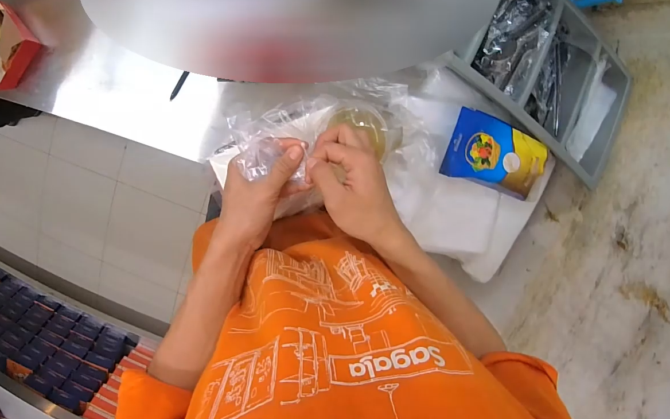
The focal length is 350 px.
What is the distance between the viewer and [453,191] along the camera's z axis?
0.568 meters

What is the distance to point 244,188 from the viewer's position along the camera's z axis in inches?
13.17

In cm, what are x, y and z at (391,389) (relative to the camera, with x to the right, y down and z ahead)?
(3.9, 11.8, 20.9)

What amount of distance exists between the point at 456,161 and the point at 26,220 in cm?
190.7

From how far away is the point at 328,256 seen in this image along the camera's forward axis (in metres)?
0.366

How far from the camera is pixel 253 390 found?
210 millimetres

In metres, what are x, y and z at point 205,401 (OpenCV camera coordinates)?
(-0.093, 0.139, 0.215)

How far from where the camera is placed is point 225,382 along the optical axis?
8.91 inches

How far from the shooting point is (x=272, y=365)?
0.226 metres

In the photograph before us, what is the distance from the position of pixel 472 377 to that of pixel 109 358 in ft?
4.690

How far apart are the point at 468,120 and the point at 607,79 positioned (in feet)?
1.248

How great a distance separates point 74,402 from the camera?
0.836 m

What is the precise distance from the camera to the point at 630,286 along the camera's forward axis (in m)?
0.431

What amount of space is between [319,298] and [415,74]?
40.9 cm

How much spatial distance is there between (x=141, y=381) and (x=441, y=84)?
22.49 inches

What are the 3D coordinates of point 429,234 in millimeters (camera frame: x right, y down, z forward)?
(159, 40, 576)

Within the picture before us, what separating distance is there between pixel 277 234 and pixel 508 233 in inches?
17.01

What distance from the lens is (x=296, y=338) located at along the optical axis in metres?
0.247
